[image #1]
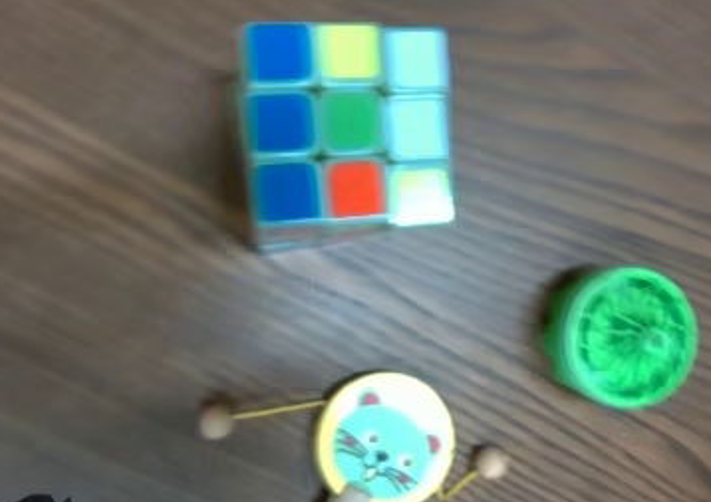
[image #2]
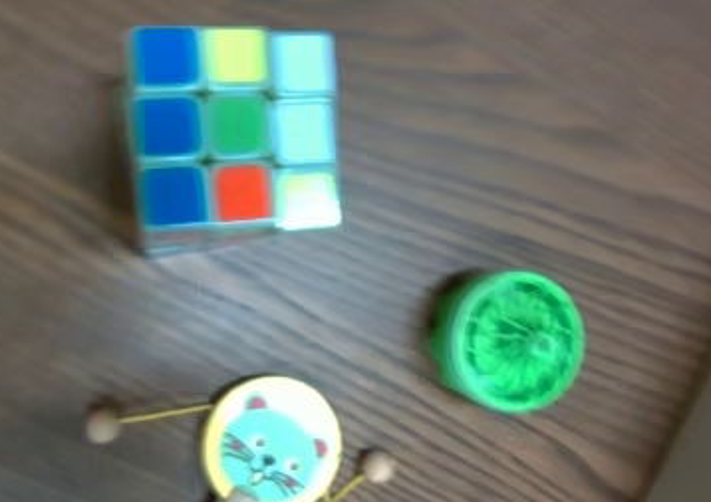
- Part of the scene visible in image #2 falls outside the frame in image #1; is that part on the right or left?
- Right.
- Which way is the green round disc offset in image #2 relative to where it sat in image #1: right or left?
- Left.
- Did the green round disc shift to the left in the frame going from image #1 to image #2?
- Yes.
